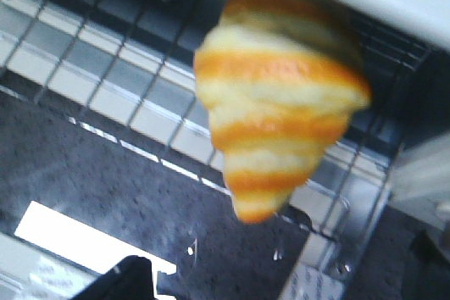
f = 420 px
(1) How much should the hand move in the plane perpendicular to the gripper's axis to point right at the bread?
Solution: 0.002 metres right / 0.042 metres up.
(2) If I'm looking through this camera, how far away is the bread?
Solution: 0.175 metres.
